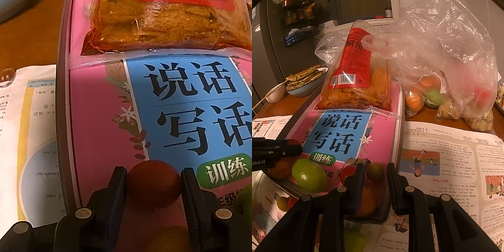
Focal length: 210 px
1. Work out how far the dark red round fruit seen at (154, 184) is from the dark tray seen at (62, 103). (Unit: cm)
approx. 7.7 cm
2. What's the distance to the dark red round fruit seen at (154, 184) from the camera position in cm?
approx. 10.6 cm
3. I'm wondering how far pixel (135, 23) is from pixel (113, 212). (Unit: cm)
approx. 14.8 cm
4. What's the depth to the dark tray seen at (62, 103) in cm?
approx. 13.5 cm
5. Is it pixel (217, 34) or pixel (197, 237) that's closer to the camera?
pixel (197, 237)
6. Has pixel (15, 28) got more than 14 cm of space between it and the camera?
yes
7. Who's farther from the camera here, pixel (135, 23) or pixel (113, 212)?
pixel (135, 23)
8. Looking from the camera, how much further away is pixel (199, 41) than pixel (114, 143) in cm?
approx. 3.0 cm
